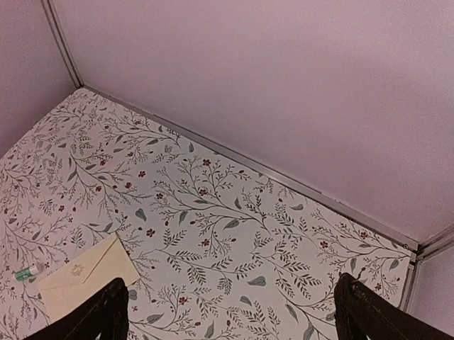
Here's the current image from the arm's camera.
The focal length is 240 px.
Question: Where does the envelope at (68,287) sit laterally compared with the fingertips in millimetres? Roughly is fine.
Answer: left 307

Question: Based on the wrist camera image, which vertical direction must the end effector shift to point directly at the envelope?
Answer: down

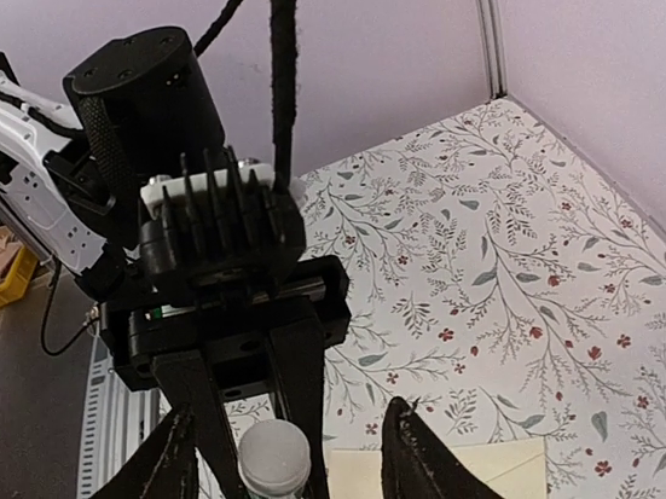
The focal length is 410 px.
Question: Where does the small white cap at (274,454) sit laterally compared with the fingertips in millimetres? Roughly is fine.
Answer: left 3

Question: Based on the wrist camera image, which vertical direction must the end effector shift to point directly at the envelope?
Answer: down

